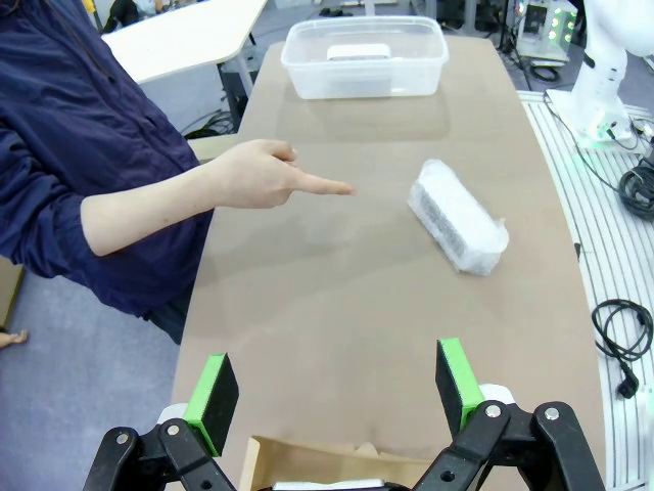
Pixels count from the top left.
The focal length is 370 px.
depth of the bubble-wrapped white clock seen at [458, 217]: 46.8 centimetres
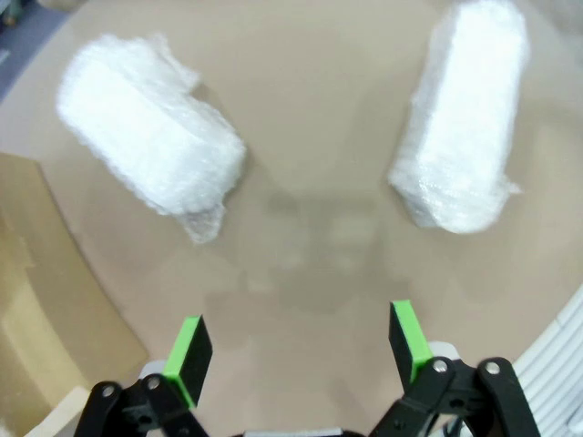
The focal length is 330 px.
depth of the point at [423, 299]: 24.2 centimetres
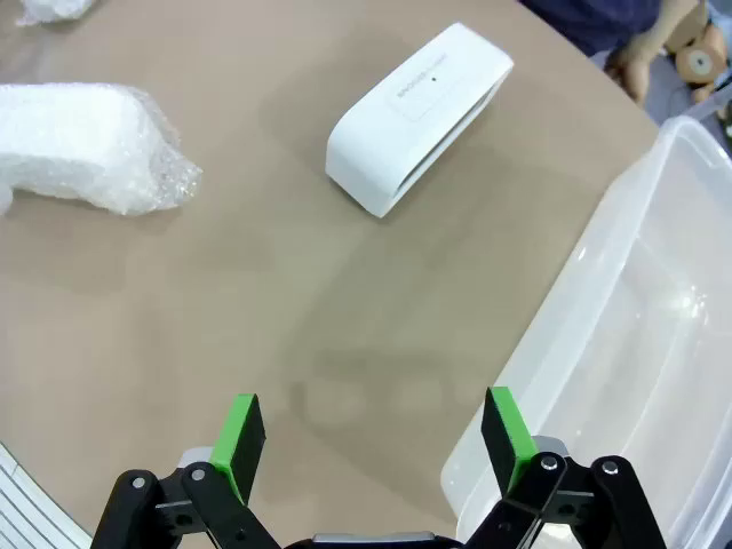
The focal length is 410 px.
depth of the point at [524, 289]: 28.9 centimetres
